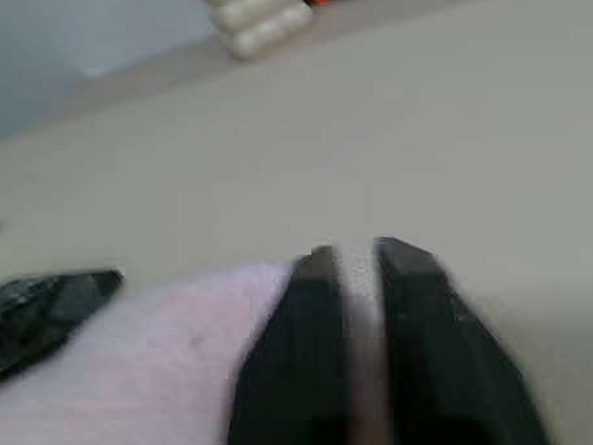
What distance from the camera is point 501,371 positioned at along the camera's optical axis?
2.53 inches

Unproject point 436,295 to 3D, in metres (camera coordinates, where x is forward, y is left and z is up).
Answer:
(0.072, -0.020, -0.010)

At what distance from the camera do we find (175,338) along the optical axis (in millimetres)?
105

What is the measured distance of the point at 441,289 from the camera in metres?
0.074

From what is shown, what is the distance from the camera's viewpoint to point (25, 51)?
83.4 cm

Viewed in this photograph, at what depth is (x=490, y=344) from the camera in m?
0.067

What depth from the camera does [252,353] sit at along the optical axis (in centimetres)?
6.9

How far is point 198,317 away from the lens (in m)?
0.107

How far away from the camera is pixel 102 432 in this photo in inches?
3.65

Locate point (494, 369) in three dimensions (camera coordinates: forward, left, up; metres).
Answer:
(0.064, -0.025, -0.019)

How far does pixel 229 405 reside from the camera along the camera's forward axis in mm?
64
